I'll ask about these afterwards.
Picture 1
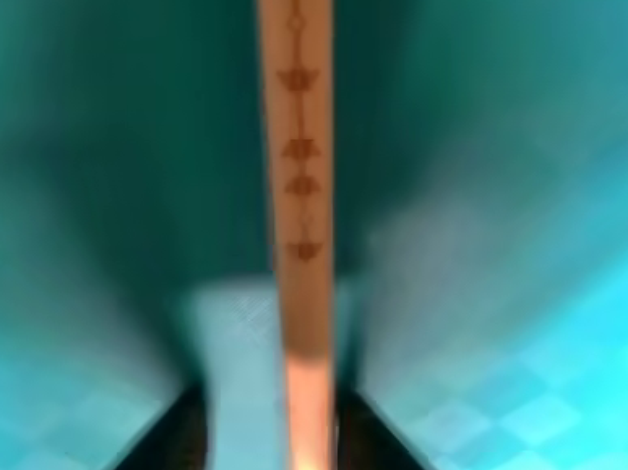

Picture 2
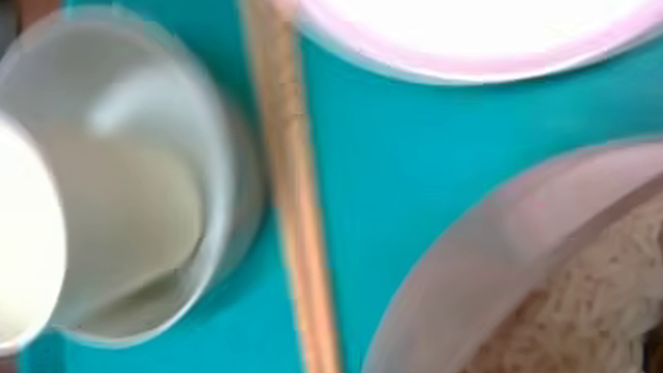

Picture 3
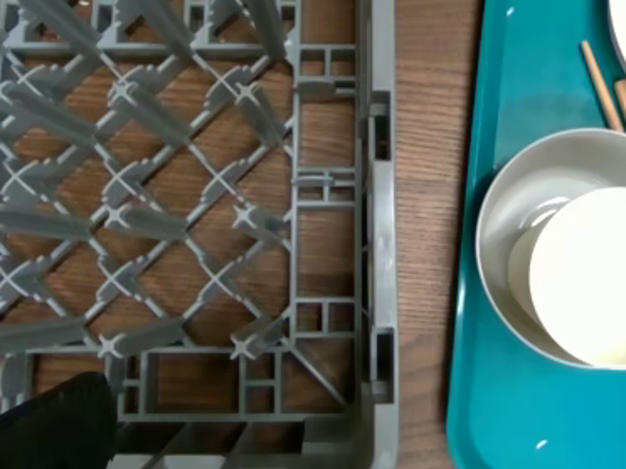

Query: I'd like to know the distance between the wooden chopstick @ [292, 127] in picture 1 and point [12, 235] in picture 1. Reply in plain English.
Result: Estimated: 4.4 centimetres.
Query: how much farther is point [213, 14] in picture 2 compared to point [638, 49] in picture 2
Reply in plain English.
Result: It's 5.9 centimetres farther away.
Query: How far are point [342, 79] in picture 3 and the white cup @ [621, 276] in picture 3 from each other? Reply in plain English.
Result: The distance is about 17.6 centimetres.
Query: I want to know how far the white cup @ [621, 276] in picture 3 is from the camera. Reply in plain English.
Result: About 22.1 centimetres from the camera.
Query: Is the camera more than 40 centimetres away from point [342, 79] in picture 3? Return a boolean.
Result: false
